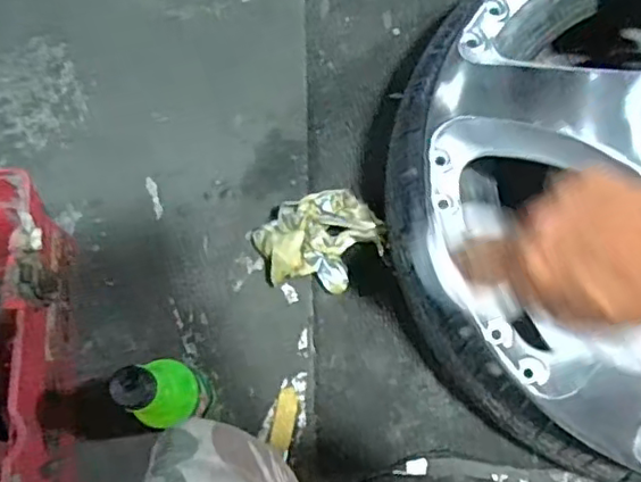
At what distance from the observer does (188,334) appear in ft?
2.215

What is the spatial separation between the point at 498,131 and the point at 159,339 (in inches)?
15.46

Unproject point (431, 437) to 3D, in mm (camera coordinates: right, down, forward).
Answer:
(107, 189, 648)

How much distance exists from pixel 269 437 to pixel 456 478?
0.594ft

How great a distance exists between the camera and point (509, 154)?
0.480 metres

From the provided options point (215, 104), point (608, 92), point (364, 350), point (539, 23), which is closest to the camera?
point (608, 92)

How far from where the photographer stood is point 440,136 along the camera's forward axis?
483mm

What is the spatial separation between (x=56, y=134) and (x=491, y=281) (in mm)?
525

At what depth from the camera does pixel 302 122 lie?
73.6cm

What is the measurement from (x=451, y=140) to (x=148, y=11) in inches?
17.71

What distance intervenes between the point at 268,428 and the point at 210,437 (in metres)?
0.424

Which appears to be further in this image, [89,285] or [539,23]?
[89,285]

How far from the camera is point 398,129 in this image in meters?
0.616

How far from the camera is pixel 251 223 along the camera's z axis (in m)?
0.704

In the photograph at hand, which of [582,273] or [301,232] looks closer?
[582,273]

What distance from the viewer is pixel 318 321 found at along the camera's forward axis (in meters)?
0.680

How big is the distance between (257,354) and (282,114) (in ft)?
0.862

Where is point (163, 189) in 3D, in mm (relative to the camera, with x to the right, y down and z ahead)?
(-168, -55, 717)

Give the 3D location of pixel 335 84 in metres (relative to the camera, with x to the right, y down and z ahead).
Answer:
(0.017, -0.174, 0.745)

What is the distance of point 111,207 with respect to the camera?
71.1cm

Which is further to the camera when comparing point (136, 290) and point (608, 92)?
point (136, 290)

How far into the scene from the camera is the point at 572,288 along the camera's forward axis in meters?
0.359

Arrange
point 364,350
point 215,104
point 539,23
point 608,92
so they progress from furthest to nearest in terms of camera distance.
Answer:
point 215,104 > point 364,350 > point 539,23 > point 608,92
